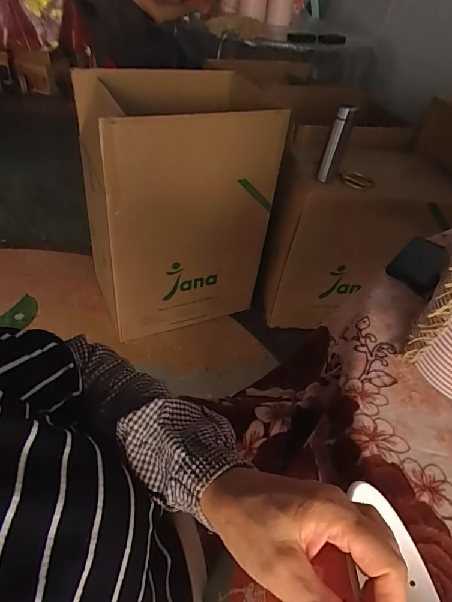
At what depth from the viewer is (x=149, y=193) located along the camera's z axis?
112.0cm

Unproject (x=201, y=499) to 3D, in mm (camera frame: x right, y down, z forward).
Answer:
(-15, 125, 250)

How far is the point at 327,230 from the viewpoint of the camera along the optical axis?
141.1 cm

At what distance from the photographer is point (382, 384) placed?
51.4 centimetres

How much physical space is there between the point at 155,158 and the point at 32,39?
5.496 feet

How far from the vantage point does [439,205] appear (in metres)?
1.322

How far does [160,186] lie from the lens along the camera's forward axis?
112.3cm

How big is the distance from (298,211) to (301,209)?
0.51 inches

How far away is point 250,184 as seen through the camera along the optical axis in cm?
123.9

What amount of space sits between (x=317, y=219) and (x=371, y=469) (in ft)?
3.553

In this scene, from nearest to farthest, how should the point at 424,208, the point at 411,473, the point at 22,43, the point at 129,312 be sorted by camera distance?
the point at 411,473
the point at 424,208
the point at 129,312
the point at 22,43

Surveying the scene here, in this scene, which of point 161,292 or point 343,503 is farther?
point 161,292

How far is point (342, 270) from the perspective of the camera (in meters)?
1.481

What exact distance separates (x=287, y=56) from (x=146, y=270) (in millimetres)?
1516

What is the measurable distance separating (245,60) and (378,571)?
2.292 metres

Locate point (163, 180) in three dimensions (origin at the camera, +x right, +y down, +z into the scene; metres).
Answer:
(-0.172, -0.333, 1.107)

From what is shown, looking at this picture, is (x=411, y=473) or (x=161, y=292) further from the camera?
(x=161, y=292)

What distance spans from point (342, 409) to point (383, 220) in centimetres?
99.8

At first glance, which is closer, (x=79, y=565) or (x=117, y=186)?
(x=79, y=565)

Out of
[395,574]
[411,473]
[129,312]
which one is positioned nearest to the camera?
[395,574]

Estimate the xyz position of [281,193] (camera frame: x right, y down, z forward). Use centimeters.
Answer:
(18.7, -36.3, 135.3)

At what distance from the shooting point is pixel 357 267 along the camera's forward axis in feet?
4.792

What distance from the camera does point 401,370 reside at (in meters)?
0.534
